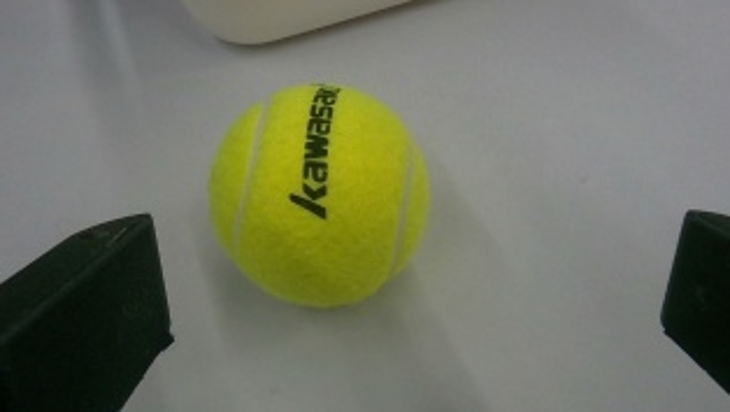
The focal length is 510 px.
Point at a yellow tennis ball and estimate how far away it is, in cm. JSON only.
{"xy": [319, 187], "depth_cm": 12.7}
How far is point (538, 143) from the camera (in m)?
0.219
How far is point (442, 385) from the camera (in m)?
0.160
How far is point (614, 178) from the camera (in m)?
0.209
